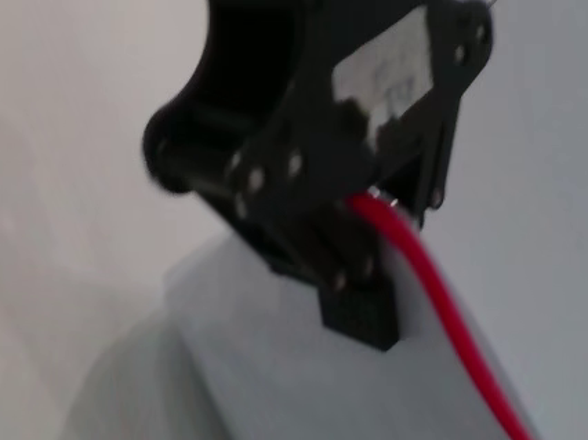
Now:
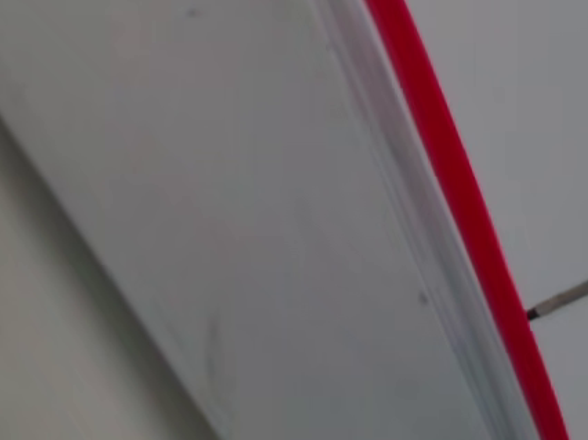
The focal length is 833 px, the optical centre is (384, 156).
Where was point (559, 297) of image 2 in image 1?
out of view
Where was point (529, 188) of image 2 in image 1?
out of view
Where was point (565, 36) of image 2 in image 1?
out of view
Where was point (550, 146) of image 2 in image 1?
out of view
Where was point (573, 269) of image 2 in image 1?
out of view
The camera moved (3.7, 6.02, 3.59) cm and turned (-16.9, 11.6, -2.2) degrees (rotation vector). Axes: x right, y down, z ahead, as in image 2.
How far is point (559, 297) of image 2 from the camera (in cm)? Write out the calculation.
In image 1: out of view, so can't triangulate
Depth ≈ 32.5 cm
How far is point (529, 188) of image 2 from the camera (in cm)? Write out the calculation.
In image 1: out of view, so can't triangulate
Depth ≈ 32.8 cm
